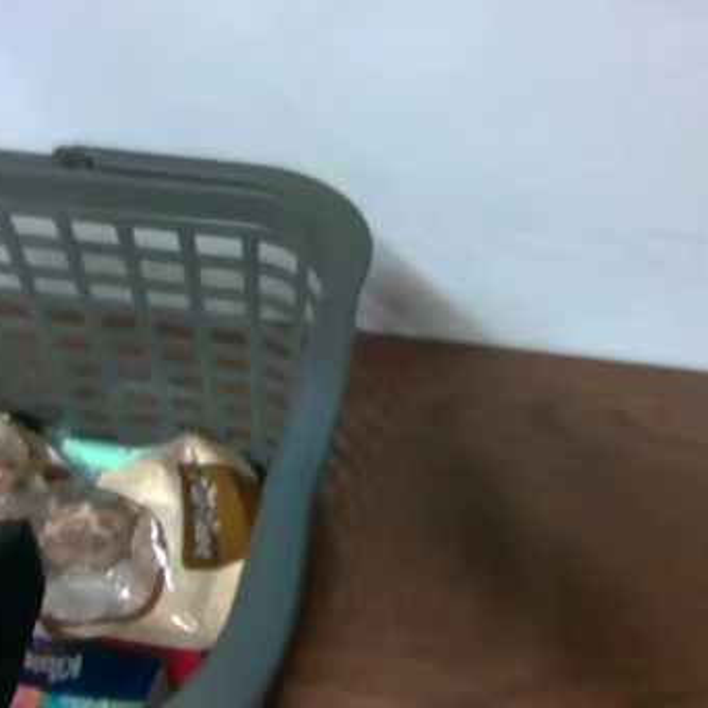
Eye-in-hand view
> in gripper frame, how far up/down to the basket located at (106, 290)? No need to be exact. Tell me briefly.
Move the gripper 79 mm down.
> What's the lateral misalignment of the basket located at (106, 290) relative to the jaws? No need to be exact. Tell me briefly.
Around 191 mm to the left.
